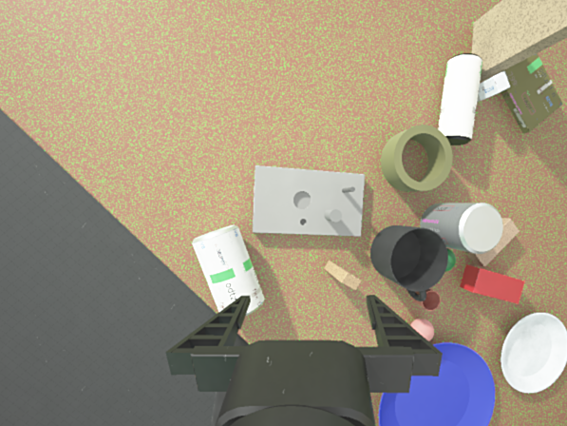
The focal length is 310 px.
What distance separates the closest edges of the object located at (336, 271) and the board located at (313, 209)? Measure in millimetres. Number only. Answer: 43
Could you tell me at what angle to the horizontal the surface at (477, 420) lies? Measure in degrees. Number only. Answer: 26
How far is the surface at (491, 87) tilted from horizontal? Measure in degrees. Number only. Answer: 89
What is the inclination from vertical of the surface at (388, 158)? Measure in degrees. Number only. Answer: 0
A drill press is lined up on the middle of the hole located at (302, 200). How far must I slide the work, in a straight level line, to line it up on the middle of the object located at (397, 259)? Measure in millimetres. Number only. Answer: 189
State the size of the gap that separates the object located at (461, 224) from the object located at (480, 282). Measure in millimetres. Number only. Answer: 59
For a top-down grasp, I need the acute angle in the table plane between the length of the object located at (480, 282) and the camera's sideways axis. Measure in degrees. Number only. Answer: 16
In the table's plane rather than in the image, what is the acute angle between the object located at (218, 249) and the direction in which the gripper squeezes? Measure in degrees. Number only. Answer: 72
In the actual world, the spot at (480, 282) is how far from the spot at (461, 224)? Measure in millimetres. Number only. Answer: 160
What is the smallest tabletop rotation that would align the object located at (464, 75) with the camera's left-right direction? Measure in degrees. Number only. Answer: 83
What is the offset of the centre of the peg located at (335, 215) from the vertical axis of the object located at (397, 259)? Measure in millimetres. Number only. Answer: 139
